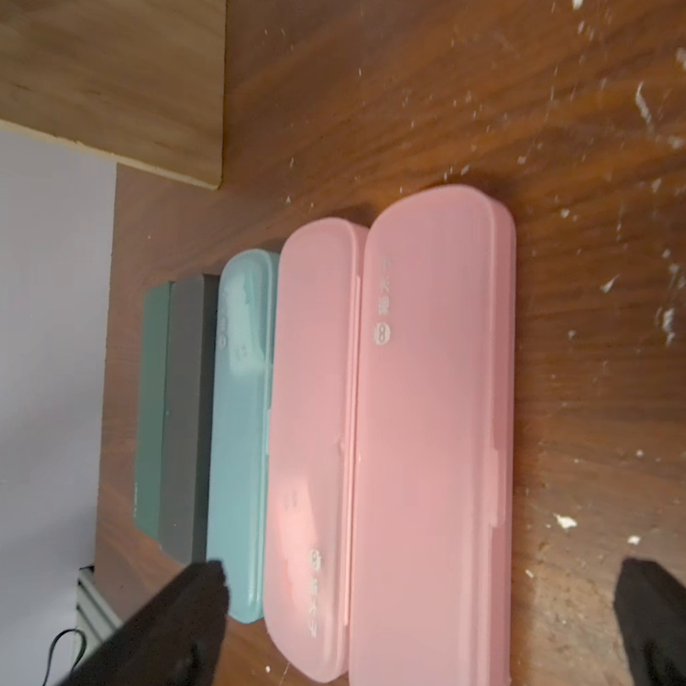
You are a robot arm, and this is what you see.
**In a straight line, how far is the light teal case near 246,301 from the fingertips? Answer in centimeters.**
about 25.2 centimeters

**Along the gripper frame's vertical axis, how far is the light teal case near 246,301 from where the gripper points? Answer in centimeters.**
3.6 centimeters down

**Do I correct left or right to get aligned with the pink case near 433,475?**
right

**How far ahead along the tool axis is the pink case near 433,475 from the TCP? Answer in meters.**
about 0.079 meters

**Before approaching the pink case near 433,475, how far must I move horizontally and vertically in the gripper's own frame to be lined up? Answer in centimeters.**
1.1 centimeters right, then 4.5 centimeters down

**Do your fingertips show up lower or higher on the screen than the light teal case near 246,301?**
lower

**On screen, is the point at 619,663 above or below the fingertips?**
below

